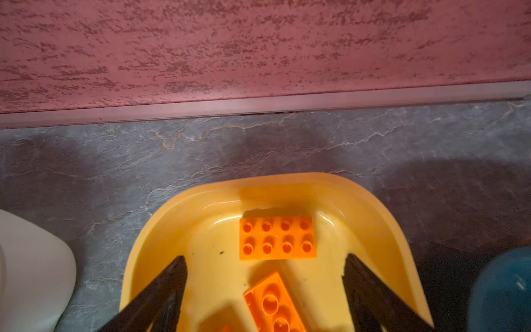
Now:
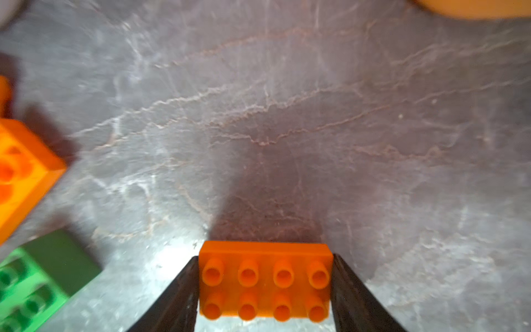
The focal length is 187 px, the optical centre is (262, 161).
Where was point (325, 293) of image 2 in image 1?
moved
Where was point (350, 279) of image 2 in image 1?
on the gripper
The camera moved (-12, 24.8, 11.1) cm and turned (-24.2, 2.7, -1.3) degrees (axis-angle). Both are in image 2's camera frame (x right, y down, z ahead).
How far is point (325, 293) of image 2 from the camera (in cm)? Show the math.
Match in image 1: it moved, so can't triangulate
Depth by eye ≈ 8.6 cm
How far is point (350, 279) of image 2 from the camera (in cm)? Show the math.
Match in image 1: it moves with the camera, so can't triangulate
Depth by eye ≈ 7.6 cm
